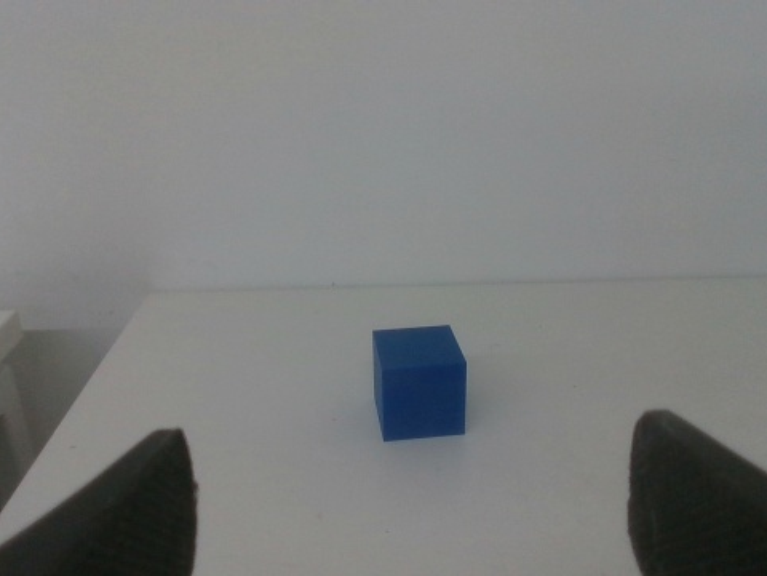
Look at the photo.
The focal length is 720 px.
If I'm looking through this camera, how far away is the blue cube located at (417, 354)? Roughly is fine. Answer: Its depth is about 0.45 metres.
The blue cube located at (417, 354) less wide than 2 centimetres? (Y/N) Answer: N
